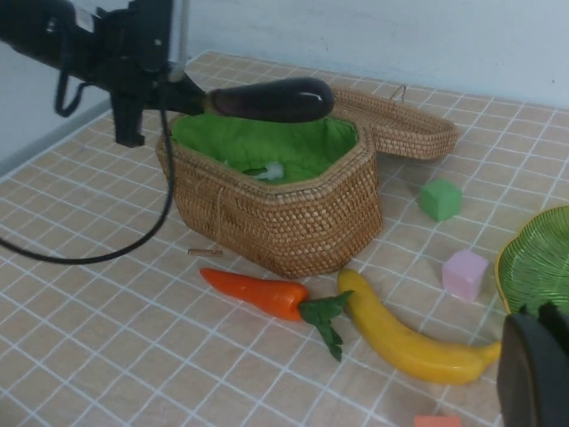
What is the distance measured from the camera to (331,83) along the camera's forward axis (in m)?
1.00

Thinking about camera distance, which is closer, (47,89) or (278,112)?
(278,112)

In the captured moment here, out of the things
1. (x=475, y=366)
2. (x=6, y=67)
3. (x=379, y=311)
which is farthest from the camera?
(x=6, y=67)

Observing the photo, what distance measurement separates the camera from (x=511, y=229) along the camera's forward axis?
615 mm

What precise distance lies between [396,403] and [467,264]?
161 mm

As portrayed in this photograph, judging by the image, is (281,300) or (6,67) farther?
(6,67)

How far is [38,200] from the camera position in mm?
860

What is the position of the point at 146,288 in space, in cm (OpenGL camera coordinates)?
(-16.4, -9.0, -65.7)

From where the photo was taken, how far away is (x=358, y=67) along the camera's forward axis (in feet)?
3.29

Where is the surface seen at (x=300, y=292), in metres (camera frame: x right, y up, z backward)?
(0.016, -0.082, -0.562)

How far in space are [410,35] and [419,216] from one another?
38.7 centimetres

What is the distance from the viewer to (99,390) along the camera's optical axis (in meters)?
0.55

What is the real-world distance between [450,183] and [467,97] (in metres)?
0.29

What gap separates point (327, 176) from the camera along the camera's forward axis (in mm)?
536

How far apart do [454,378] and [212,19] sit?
935 mm

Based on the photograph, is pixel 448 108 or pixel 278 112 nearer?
pixel 278 112

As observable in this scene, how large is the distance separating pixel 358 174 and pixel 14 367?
422mm

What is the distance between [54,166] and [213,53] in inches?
17.81

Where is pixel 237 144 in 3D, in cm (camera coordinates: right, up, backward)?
(-6.2, 9.2, -72.9)

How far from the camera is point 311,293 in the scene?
59.5cm

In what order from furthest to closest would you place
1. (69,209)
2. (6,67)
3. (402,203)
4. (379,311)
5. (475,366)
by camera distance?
(6,67)
(69,209)
(402,203)
(379,311)
(475,366)

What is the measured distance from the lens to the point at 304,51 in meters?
1.06

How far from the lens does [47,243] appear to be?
2.512ft
